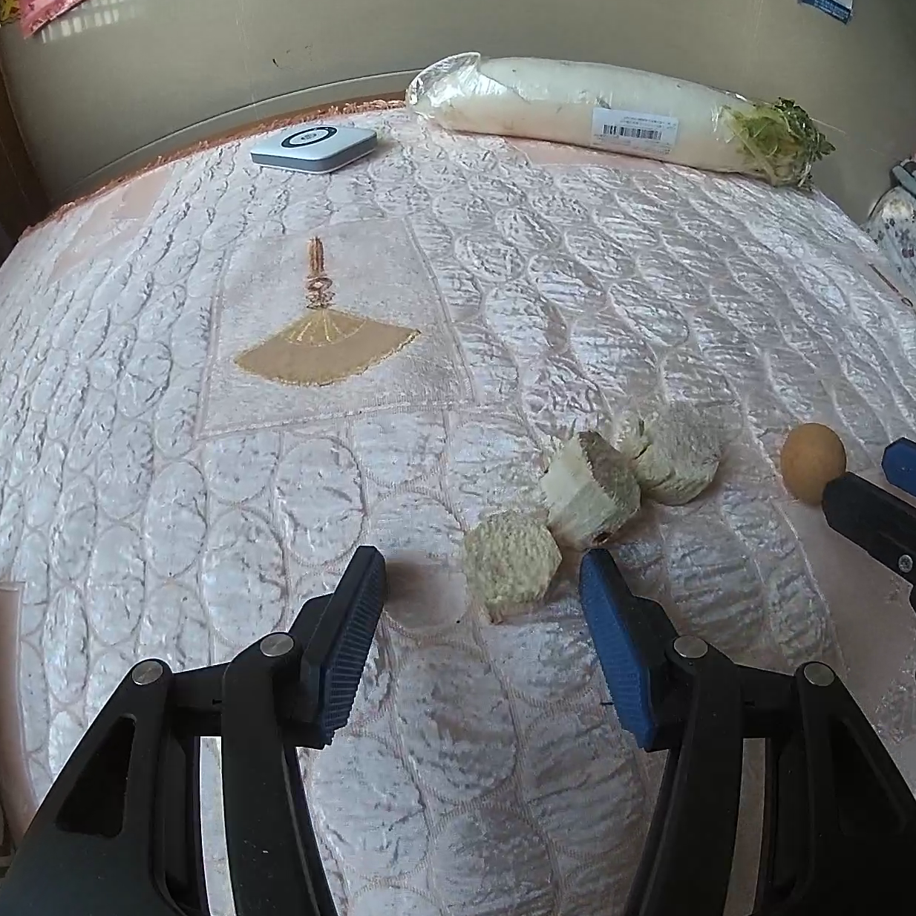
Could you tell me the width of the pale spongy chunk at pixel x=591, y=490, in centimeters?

About 2.8 cm

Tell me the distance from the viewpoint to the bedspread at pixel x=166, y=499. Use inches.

About 5.3 in

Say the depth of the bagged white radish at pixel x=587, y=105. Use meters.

About 0.235 m

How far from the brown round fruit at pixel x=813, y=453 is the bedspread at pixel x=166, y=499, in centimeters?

About 22.5 cm

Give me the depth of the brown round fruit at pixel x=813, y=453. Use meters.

About 0.125 m

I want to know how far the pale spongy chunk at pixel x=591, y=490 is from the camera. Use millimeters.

About 114 mm

